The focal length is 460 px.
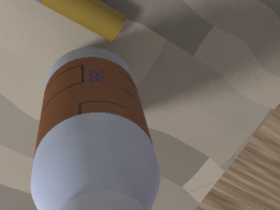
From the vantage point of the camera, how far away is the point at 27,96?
241 millimetres

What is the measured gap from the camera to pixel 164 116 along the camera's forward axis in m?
0.255

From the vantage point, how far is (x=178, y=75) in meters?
0.246

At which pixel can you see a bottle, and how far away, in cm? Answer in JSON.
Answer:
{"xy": [94, 177], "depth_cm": 14.2}

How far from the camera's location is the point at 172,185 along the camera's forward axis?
0.905ft
